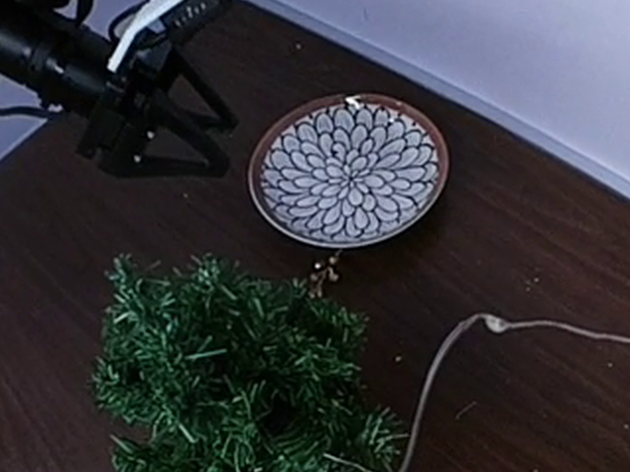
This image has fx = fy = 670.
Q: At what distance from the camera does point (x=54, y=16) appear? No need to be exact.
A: Approx. 414 mm
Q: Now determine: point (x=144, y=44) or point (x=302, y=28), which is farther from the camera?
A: Point (x=302, y=28)
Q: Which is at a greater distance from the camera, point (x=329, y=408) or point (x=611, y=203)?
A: Point (x=611, y=203)
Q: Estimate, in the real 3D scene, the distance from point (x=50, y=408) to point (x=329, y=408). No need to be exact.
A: Approx. 382 mm
